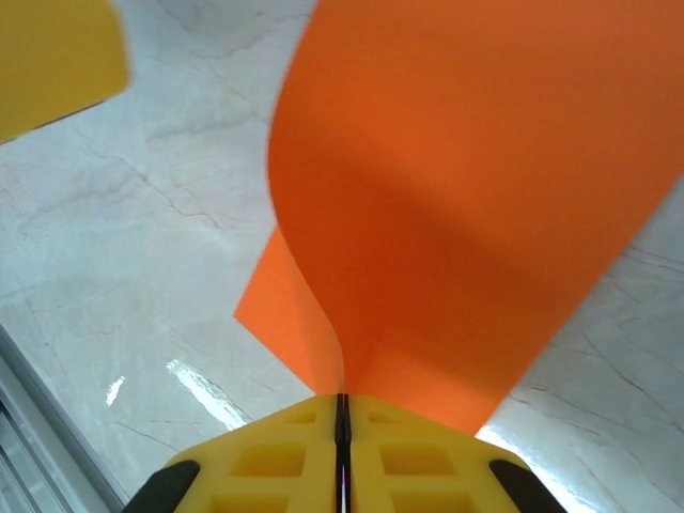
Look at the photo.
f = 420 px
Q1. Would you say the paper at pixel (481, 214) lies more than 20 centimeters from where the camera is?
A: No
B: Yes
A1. A

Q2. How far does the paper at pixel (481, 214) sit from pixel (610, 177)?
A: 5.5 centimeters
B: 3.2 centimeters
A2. B

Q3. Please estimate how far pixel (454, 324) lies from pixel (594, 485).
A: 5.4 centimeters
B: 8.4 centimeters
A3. A

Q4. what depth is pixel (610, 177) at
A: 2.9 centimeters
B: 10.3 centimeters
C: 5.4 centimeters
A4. B

